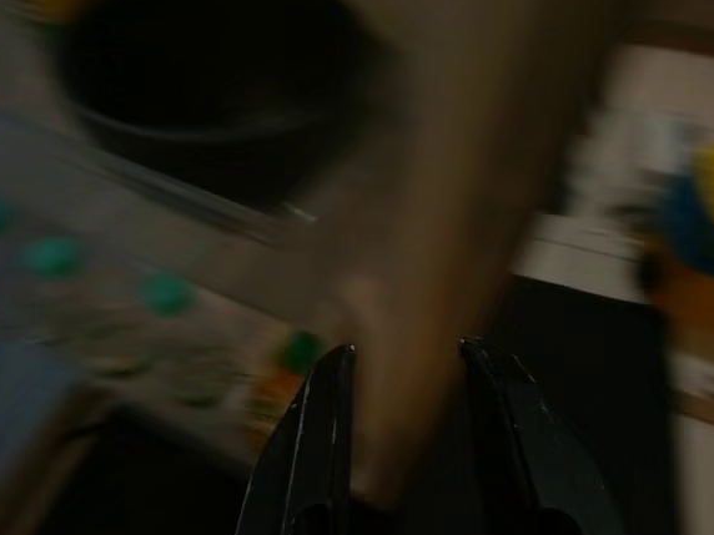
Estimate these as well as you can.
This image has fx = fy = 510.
viewer distance to pixel 614,306: 0.894 m.
pixel 602,252 depth (from camera): 0.937 m.
distance from pixel 288,438 to pixel 667,301: 1.008 m.
real distance pixel 602,252 to pixel 662,247: 0.101 m.
pixel 614,306 distance from pixel 650,261: 0.120 m.
